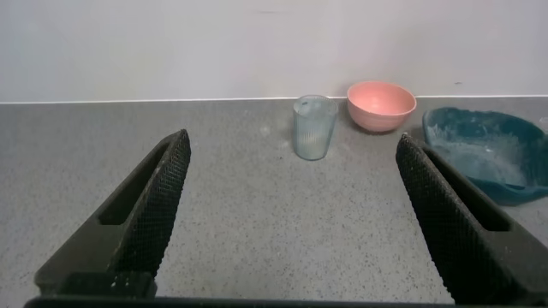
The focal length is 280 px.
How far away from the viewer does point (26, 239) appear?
43.9 centimetres

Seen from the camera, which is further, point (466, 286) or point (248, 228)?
point (248, 228)

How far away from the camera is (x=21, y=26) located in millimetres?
650

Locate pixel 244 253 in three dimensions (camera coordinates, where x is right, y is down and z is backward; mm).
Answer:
(-36, 151, -415)

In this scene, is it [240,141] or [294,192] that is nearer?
[294,192]

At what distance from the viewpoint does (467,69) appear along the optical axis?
0.690m

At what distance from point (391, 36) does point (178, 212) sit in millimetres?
608

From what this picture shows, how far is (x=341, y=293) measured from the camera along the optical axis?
370 mm

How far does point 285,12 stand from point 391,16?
0.789 feet

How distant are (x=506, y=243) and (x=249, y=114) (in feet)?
2.130

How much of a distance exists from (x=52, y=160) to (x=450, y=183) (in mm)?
715

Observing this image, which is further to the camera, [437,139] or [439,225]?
[437,139]

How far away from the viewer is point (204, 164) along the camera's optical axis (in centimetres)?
56.3

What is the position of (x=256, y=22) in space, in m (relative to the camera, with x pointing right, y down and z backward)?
(-0.028, -0.301, -0.635)

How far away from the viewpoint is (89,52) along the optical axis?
68.5 cm

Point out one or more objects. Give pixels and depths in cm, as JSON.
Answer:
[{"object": "cup", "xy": [312, 127], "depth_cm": 50.6}]

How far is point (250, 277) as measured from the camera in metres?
0.388

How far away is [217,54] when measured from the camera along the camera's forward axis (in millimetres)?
682
